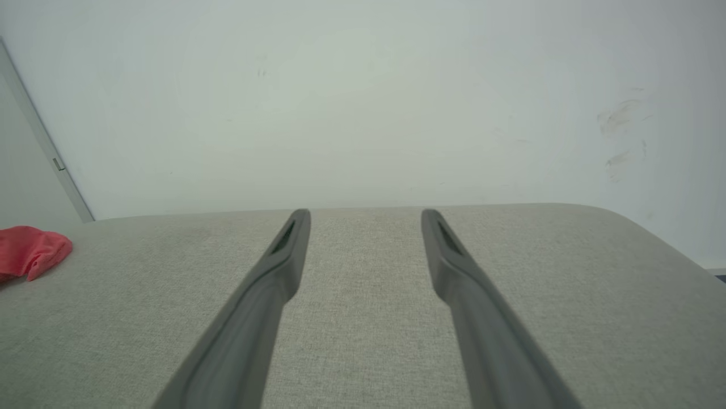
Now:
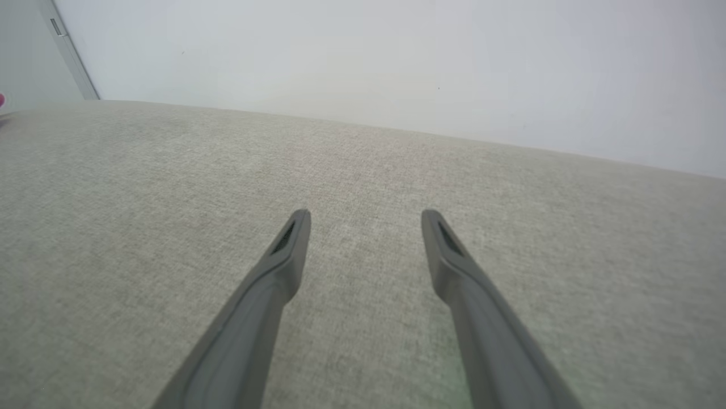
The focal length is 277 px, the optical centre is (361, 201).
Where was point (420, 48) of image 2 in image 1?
[339, 155]
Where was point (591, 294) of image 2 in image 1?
[398, 268]
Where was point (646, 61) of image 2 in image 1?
[461, 146]
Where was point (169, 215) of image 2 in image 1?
[231, 276]
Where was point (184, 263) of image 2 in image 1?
hidden
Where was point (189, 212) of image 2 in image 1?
[240, 273]
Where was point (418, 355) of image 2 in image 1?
[338, 296]
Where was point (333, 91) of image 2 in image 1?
[288, 186]
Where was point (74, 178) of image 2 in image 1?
[164, 271]
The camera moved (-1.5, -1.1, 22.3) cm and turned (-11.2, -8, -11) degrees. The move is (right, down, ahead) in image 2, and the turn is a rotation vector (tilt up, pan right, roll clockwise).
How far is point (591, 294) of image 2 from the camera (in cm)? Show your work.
In image 1: (398, 268)
Lens distortion: too large to triangulate
Estimated depth ≈ 11.1 cm
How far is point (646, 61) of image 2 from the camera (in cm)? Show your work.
In image 1: (461, 146)
Lens distortion: too large to triangulate
Estimated depth ≈ 30.7 cm
